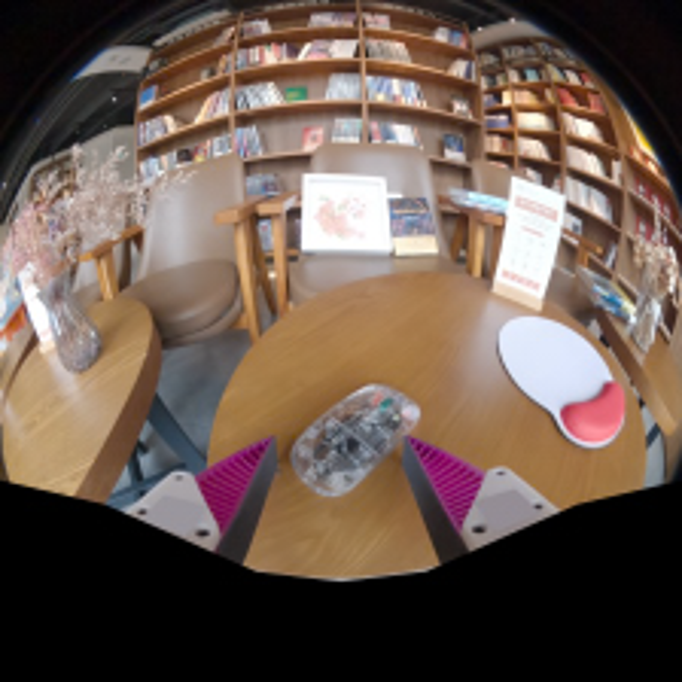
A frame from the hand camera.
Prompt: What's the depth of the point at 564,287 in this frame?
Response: From the lens, the point at 564,287 is about 0.728 meters away.

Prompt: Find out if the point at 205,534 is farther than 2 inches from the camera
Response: yes

